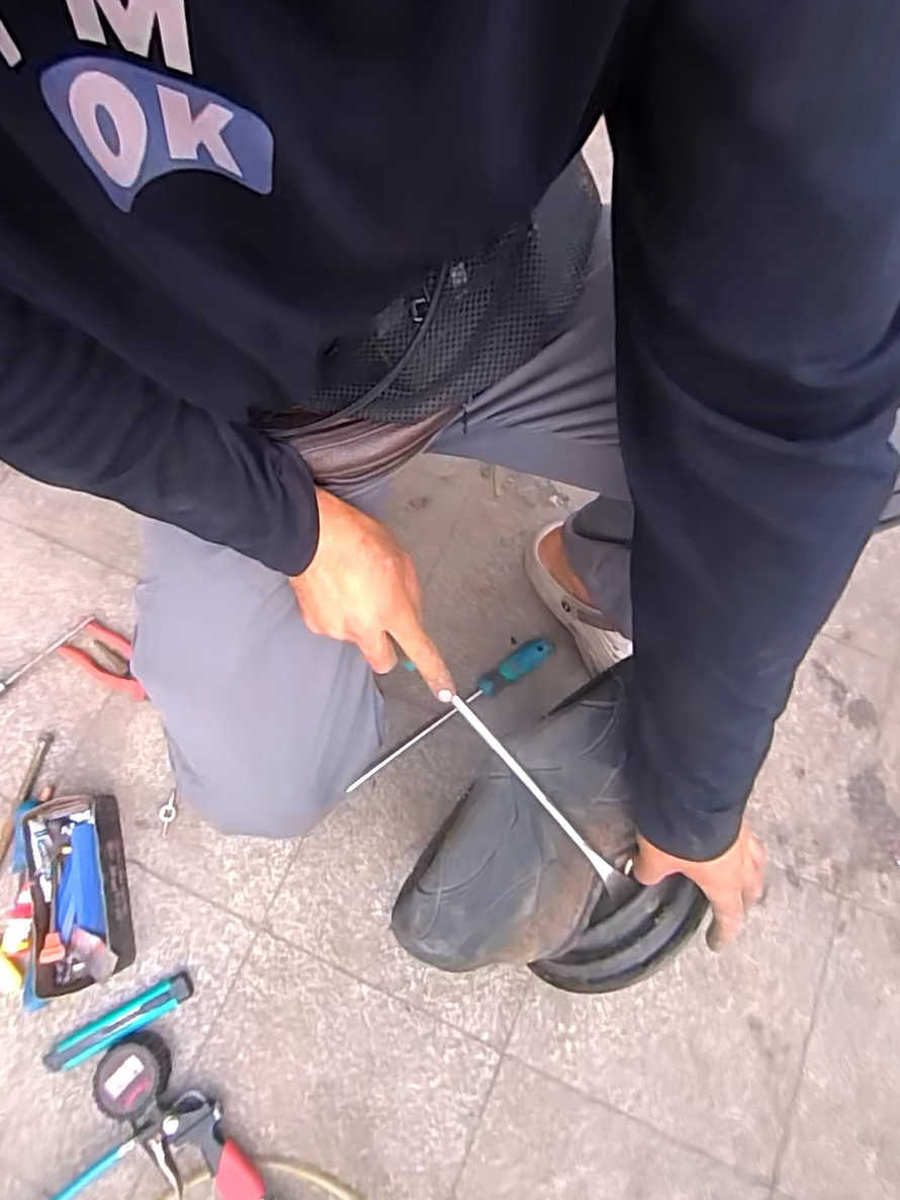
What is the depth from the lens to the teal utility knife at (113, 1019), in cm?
65.3
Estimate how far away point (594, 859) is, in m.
0.489
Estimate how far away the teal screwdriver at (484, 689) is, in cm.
74.6
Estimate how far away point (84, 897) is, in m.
0.654
